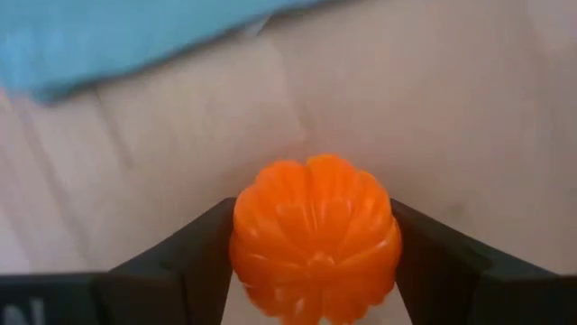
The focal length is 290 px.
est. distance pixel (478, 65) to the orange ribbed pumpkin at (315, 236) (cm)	9.3
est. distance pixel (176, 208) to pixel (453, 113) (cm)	11.5
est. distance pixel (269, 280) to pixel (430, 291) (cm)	4.1
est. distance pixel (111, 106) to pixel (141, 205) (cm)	4.0
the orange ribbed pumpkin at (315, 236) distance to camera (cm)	7.5
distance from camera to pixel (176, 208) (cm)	11.6
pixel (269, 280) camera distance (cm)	7.6
